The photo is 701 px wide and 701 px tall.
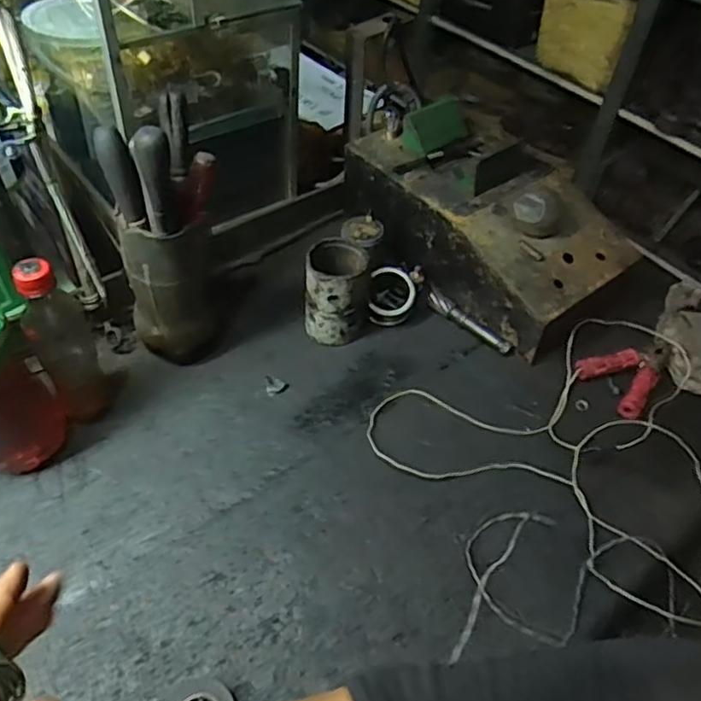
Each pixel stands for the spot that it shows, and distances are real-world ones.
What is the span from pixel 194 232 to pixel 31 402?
0.721 ft

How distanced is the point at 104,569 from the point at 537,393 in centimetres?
47.4

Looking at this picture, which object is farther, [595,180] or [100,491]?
[595,180]

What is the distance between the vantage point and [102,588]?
556 millimetres

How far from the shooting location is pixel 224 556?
579mm

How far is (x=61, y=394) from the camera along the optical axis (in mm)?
633

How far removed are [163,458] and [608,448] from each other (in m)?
0.438

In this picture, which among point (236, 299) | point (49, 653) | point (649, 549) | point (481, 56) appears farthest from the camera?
point (481, 56)

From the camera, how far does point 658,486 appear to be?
0.641 metres

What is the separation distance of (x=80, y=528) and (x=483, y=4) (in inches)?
65.90

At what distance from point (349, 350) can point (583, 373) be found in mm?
266

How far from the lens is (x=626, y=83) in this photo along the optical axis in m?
1.495

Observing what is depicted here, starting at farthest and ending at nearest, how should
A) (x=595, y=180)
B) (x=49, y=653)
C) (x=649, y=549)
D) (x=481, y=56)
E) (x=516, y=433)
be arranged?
(x=481, y=56) > (x=595, y=180) > (x=516, y=433) > (x=649, y=549) > (x=49, y=653)

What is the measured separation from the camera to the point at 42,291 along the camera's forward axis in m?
0.548

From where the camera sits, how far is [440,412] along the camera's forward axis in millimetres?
692

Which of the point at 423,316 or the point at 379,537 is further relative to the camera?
the point at 423,316

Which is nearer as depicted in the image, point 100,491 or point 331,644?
point 331,644

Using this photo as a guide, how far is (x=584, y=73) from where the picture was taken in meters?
1.528

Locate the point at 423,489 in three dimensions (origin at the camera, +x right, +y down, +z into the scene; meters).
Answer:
(0.072, 0.138, 0.638)

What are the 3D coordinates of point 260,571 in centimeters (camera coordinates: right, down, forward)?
(-8.0, 19.7, 57.3)

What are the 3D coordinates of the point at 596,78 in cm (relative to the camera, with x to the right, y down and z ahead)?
(57.1, -63.1, 149.4)

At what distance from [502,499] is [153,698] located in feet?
1.157

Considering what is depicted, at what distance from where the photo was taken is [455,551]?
59.3 cm
